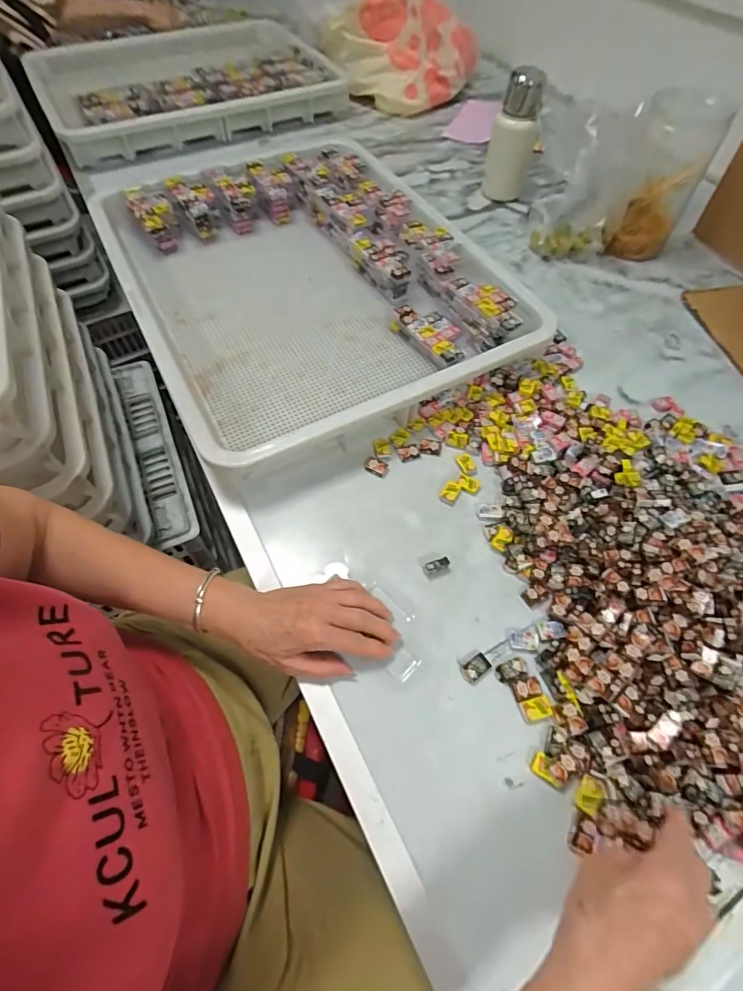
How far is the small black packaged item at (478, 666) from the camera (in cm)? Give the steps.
Edges: (463, 676), (488, 660)
Real span ~ 2.9 cm
Span in the image = sqrt((488 - 463)**2 + (676 - 660)**2) = 30 px
Focal length ~ 460 px
Distance = focal length * real span / span in the image = 460 * 2.9 / 30 = 44.5 cm
